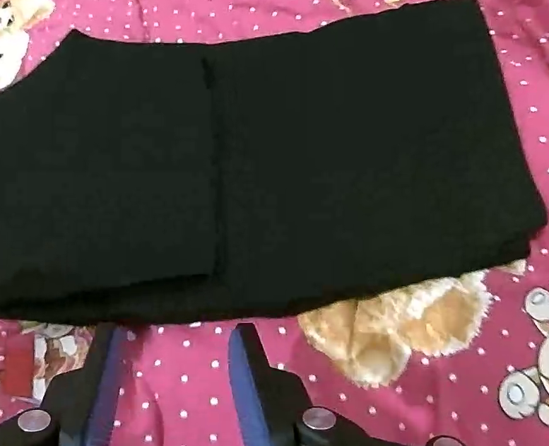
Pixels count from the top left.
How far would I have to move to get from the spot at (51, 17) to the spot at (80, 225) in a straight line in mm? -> approx. 244 millimeters
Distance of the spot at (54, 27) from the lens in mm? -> approx. 346 millimeters
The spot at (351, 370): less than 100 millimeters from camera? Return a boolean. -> false
